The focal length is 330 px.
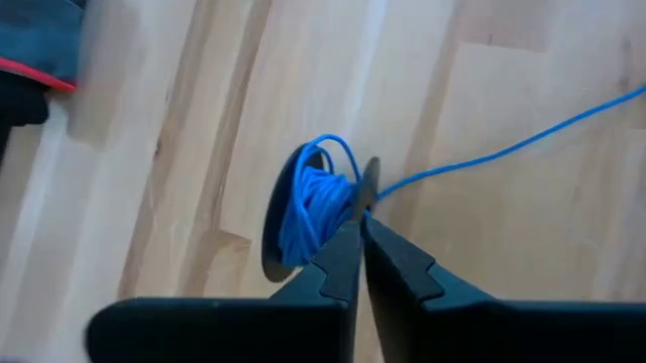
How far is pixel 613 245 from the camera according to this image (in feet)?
0.503

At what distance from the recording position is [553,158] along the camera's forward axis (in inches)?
6.42

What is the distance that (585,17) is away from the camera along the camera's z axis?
16.6cm

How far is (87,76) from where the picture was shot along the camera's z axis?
0.791 ft

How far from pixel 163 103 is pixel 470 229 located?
0.210m

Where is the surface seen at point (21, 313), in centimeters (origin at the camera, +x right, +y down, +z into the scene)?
(-21.8, 9.2, 23.2)

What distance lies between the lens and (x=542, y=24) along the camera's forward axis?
171 mm

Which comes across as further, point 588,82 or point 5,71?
point 5,71

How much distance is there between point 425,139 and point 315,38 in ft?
0.303

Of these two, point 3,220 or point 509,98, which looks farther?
point 3,220

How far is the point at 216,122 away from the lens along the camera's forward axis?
8.29 inches

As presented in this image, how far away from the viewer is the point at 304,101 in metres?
0.198

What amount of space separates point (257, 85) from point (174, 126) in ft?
0.211

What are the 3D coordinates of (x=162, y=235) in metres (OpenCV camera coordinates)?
(-0.107, 0.033, 0.211)

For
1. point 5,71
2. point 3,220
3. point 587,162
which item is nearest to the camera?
point 587,162

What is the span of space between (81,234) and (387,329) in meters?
0.238

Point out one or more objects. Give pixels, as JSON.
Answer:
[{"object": "small black spool", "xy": [302, 218]}, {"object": "cord", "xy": [321, 210]}]

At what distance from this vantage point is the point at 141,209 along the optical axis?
217mm
